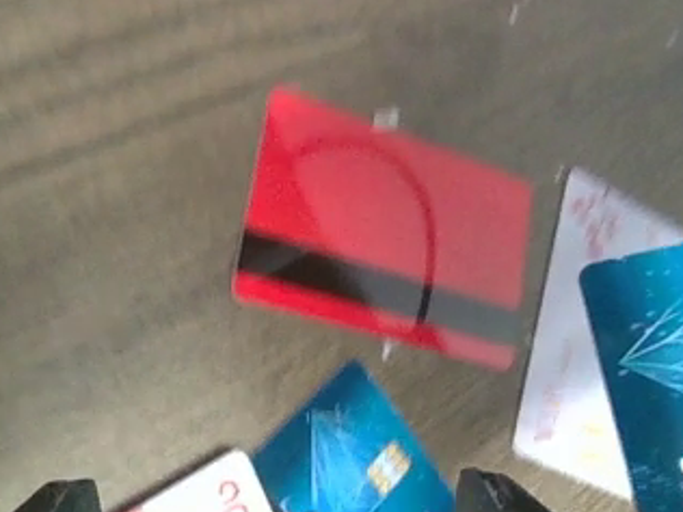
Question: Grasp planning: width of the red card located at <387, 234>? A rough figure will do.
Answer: 5cm

